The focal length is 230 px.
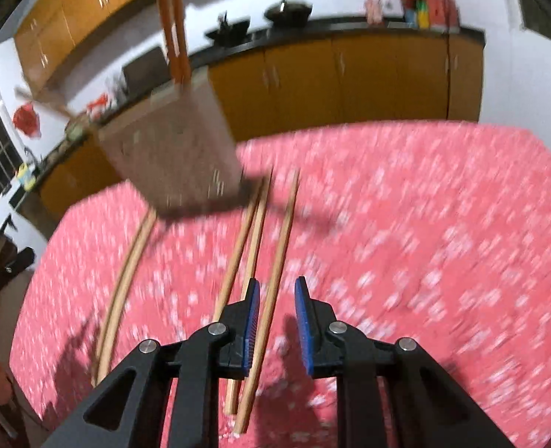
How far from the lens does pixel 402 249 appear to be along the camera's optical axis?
17.1 cm

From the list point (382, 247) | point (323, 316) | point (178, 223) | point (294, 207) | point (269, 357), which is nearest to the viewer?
point (323, 316)

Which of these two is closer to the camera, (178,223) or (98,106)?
(178,223)

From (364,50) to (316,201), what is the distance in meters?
1.261

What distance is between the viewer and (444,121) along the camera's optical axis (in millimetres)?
1191

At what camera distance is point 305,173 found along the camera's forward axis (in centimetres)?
26.9

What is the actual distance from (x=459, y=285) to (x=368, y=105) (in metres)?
1.388

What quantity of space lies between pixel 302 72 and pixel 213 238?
47.79 inches

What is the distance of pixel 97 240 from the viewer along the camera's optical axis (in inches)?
12.12

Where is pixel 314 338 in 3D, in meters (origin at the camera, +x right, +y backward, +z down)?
(0.014, -0.075, 0.041)

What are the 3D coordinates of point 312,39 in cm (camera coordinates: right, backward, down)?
(19.7, -91.6, -98.6)

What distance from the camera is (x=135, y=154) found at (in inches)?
7.38

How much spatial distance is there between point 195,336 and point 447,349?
6.26 inches

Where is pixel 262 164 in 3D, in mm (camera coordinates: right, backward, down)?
(-17, -305, -81)

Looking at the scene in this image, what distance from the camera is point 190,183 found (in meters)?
0.222

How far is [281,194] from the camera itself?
25.4 centimetres

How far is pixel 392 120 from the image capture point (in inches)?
49.52

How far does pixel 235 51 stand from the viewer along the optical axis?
3.173 feet

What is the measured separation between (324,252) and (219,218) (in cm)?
12.6

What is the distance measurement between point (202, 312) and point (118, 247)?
0.199m

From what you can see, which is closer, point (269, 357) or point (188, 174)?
point (269, 357)

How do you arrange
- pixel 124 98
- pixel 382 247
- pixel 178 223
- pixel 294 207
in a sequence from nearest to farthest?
pixel 382 247, pixel 294 207, pixel 178 223, pixel 124 98

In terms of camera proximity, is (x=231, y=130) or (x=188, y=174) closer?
(x=188, y=174)
